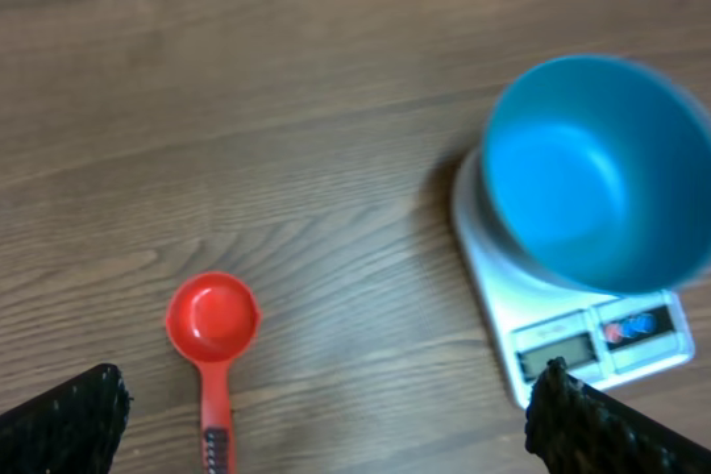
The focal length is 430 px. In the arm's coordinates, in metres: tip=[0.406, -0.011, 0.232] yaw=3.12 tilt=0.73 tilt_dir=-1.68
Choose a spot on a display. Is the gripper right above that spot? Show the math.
Display: pixel (573, 348)
Spot straight below the gripper: (310, 367)
Error right in the image ≈ 0.201 m
Error up in the image ≈ 0.014 m
Image right, in the arm's axes = (cos(yaw), sin(yaw)) = (cos(3.12), sin(3.12)) = (-1.000, 0.022)
Image up, in the arm's axes = (-sin(yaw), cos(yaw)) = (-0.022, -1.000)
Move = error right * image right + error up * image up = 0.201 * (-1.000, 0.022) + 0.014 * (-0.022, -1.000) = (-0.201, -0.010) m
New position = tip + move = (0.406, -0.011) + (-0.201, -0.010) = (0.205, -0.021) m
Length of the move = sqrt((-0.201)^2 + (-0.010)^2) = 0.201 m
Lined up (within 0.02 m)? 0.201 >= 0.02, so no
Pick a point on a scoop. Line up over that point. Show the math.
Scoop: pixel (212, 320)
Spot straight below the gripper: (310, 367)
Error right in the image ≈ -0.072 m
Error up in the image ≈ 0.031 m
Image right, in the arm's axes = (cos(yaw), sin(yaw)) = (cos(3.12), sin(3.12)) = (-1.000, 0.022)
Image up, in the arm's axes = (-sin(yaw), cos(yaw)) = (-0.022, -1.000)
Move = error right * image right + error up * image up = -0.072 * (-1.000, 0.022) + 0.031 * (-0.022, -1.000) = (0.071, -0.033) m
New position = tip + move = (0.406, -0.011) + (0.071, -0.033) = (0.477, -0.044) m
Length of the move = sqrt(0.071^2 + (-0.033)^2) = 0.078 m
Lined up before moving (within 0.02 m)? 0.078 >= 0.02, so no
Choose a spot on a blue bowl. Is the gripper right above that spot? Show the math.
Blue bowl: pixel (607, 170)
Spot straight below the gripper: (310, 367)
Error right in the image ≈ 0.233 m
Error up in the image ≈ 0.151 m
Image right, in the arm's axes = (cos(yaw), sin(yaw)) = (cos(3.12), sin(3.12)) = (-1.000, 0.022)
Image up, in the arm's axes = (-sin(yaw), cos(yaw)) = (-0.022, -1.000)
Move = error right * image right + error up * image up = 0.233 * (-1.000, 0.022) + 0.151 * (-0.022, -1.000) = (-0.236, -0.146) m
New position = tip + move = (0.406, -0.011) + (-0.236, -0.146) = (0.170, -0.157) m
Length of the move = sqrt((-0.236)^2 + (-0.146)^2) = 0.278 m
Lined up (within 0.02 m)? 0.278 >= 0.02, so no
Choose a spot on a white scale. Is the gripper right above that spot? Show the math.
White scale: pixel (619, 336)
Spot straight below the gripper: (310, 367)
Error right in the image ≈ 0.241 m
Error up in the image ≈ 0.023 m
Image right, in the arm's axes = (cos(yaw), sin(yaw)) = (cos(3.12), sin(3.12)) = (-1.000, 0.022)
Image up, in the arm's axes = (-sin(yaw), cos(yaw)) = (-0.022, -1.000)
Move = error right * image right + error up * image up = 0.241 * (-1.000, 0.022) + 0.023 * (-0.022, -1.000) = (-0.242, -0.018) m
New position = tip + move = (0.406, -0.011) + (-0.242, -0.018) = (0.164, -0.029) m
Length of the move = sqrt((-0.242)^2 + (-0.018)^2) = 0.243 m
Lined up (within 0.02 m)? 0.243 >= 0.02, so no
